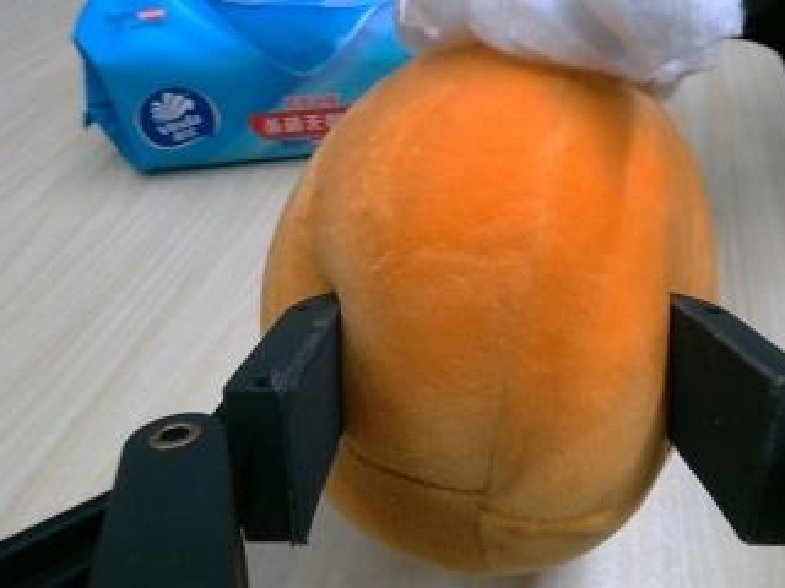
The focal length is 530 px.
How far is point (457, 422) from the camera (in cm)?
7.9
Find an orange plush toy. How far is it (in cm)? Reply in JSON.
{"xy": [499, 319], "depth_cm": 7.7}
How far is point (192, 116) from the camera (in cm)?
24.6
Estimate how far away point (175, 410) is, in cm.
18.4
